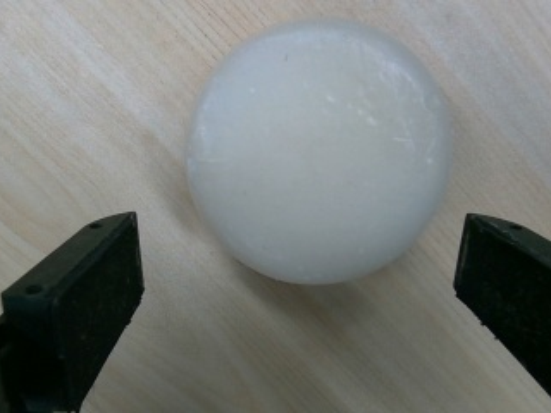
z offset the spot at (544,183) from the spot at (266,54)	37 millimetres
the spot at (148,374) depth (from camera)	142 millimetres
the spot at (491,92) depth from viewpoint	118 millimetres
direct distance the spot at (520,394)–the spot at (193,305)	126 millimetres
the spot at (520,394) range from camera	141 millimetres
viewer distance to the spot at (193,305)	135 millimetres
